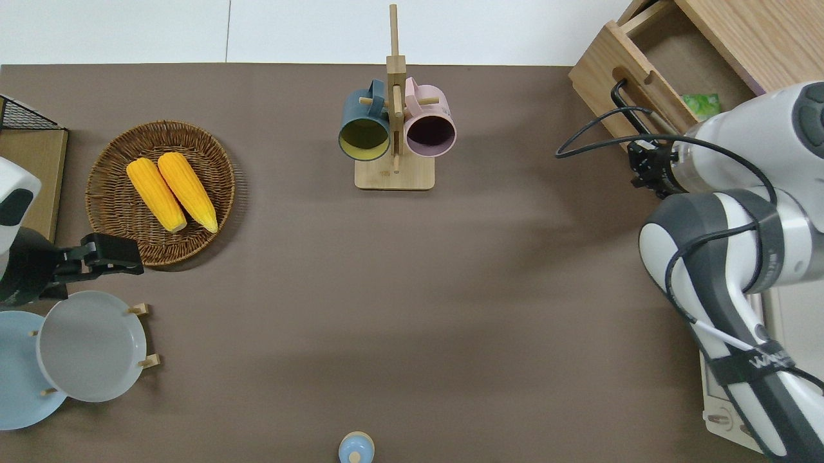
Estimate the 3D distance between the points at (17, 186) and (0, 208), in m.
0.020
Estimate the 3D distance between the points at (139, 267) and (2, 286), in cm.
14.7
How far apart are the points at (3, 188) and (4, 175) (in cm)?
1.1
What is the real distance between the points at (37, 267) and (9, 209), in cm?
6.8
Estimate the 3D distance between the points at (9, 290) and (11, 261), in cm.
2.7
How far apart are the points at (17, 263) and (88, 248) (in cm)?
6.1
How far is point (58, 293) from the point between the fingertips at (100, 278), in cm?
4.4
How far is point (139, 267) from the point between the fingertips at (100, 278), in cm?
5.6
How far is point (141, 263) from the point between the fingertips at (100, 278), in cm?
5.7
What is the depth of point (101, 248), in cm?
42.9
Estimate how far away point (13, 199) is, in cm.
34.3
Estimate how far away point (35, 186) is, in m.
0.356
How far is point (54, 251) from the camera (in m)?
0.410
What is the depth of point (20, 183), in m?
0.345
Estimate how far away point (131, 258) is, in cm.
46.4
